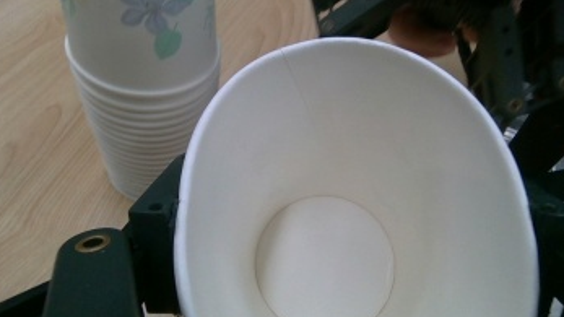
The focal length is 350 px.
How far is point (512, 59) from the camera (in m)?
0.150
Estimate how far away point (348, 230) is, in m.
0.133
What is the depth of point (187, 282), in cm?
6.5
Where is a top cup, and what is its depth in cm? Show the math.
Location: (138, 15)
Endpoints: (67, 30), (213, 30)
Size in pixels = 213 - 67 = 146 px
True size: about 6.0 cm
Depth = focal length * true size / size in pixels = 350 * 6.0 / 146 = 14.4 cm
